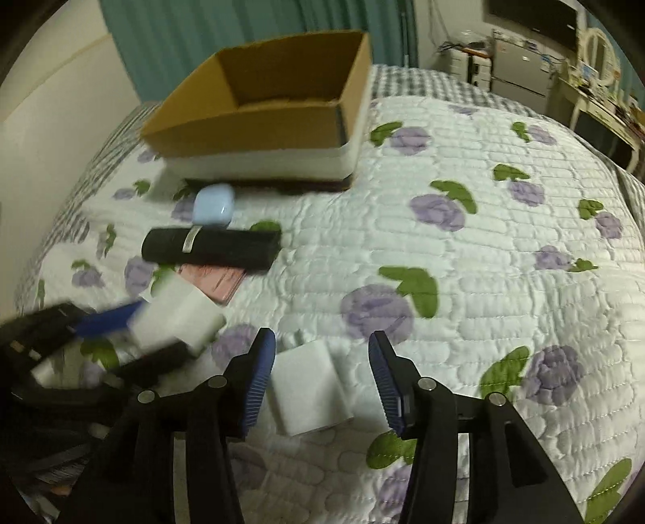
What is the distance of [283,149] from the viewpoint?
0.186 meters

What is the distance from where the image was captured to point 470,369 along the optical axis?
12.6 centimetres

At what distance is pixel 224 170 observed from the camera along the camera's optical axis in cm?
22.2

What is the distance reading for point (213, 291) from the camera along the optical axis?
7.58 inches

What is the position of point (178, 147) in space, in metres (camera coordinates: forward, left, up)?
(0.193, 0.142, 0.122)

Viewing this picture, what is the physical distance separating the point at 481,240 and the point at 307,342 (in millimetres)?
157

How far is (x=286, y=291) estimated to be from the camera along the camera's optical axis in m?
0.186

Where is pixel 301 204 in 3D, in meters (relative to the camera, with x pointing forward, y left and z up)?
(0.224, 0.019, 0.062)

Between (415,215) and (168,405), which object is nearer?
(168,405)

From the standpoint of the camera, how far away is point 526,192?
18.0 centimetres

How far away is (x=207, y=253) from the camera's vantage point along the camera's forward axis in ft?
0.656

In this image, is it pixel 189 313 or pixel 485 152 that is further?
pixel 485 152

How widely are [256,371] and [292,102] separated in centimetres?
35.8

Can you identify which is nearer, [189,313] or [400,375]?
[400,375]

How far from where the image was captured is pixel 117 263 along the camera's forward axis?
21.8cm

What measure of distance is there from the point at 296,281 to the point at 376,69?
1.333ft

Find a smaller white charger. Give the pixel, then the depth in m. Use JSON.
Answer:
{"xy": [308, 391], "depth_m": 0.128}

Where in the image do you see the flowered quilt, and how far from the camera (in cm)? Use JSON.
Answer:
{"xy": [464, 258], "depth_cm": 16.7}

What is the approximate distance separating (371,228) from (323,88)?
9.60 inches
